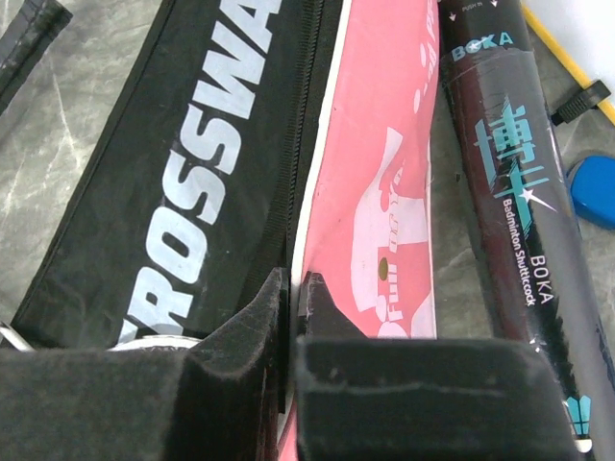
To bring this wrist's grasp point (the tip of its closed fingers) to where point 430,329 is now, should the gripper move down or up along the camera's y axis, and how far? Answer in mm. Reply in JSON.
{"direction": "down", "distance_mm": 39}

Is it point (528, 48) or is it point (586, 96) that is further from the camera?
point (586, 96)

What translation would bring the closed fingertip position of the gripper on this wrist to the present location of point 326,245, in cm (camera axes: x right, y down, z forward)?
(0.9, -1.2, 1.0)

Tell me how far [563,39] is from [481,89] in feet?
0.316

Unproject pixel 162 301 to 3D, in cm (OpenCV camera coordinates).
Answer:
(-10.7, 5.2, 31.1)

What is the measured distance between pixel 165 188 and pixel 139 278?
0.070 m

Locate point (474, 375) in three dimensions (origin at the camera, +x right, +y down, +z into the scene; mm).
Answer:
(13, 11, 32)

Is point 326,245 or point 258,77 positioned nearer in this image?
point 326,245

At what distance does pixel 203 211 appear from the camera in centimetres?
31.5

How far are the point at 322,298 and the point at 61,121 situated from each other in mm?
327

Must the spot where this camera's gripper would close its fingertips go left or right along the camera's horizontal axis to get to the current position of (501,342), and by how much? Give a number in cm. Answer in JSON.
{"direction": "right", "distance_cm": 1.8}

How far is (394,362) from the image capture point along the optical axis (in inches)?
1.28

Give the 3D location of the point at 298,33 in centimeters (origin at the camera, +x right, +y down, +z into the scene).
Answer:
(-0.7, -15.4, 32.4)

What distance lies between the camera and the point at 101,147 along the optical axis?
1.080 feet

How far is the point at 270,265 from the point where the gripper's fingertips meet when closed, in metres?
0.160

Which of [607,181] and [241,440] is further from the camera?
[607,181]

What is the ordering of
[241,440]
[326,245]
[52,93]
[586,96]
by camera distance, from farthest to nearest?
[52,93]
[586,96]
[326,245]
[241,440]

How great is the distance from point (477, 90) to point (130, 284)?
27.5 centimetres

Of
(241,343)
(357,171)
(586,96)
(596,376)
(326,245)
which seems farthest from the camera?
(586,96)

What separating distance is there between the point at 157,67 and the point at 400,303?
0.267 m

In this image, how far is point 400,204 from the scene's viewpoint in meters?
0.223

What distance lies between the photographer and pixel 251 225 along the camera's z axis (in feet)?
1.019

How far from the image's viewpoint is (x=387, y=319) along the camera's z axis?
19.9cm

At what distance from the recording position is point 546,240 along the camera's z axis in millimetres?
230

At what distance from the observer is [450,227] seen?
0.306 meters

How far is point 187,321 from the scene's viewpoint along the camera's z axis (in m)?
0.308

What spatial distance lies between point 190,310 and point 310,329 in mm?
239
